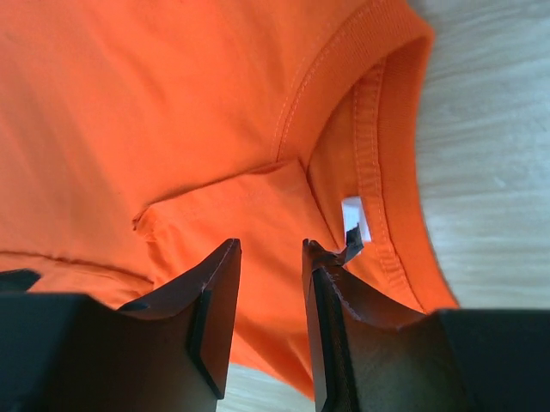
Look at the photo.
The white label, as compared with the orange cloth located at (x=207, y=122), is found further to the right in the image.
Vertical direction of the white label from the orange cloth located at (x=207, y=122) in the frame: down
